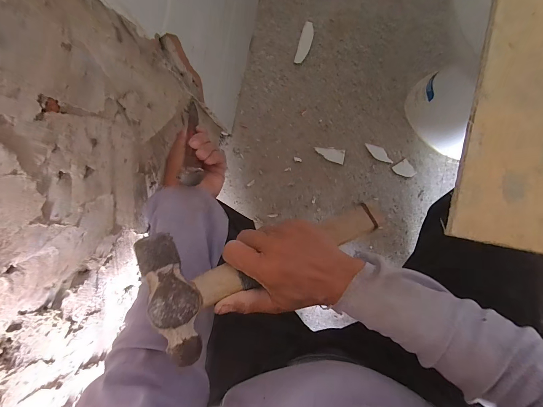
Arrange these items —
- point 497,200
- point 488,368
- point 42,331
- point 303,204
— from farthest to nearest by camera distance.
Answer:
1. point 303,204
2. point 42,331
3. point 488,368
4. point 497,200

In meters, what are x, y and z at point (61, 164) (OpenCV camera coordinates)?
(-0.185, -0.034, 0.237)

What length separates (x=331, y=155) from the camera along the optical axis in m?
0.621

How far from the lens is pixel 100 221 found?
0.297 m

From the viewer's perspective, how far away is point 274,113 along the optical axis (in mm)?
650

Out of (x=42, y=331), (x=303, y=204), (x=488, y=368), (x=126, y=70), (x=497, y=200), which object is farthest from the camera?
(x=303, y=204)

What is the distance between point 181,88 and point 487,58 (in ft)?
1.228

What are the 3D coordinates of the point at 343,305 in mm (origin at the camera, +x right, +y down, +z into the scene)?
(71, 100, 263)

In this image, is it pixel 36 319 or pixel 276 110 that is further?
pixel 276 110

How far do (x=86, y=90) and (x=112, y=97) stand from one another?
3.1cm

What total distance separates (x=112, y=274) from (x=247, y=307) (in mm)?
198

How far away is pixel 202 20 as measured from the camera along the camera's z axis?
2.253 feet

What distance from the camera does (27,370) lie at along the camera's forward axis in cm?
24.2

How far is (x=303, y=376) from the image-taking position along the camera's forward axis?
29.1 centimetres

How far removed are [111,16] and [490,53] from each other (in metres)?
0.334

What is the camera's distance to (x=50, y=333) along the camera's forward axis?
10.28 inches

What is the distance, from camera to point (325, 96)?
25.09 inches

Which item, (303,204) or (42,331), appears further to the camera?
(303,204)

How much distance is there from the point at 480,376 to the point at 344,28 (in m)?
0.703

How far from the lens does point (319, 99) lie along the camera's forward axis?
0.638 metres

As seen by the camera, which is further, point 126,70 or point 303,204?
point 303,204

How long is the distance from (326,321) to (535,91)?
557mm

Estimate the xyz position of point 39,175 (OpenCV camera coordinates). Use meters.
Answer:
(-0.188, -0.023, 0.218)
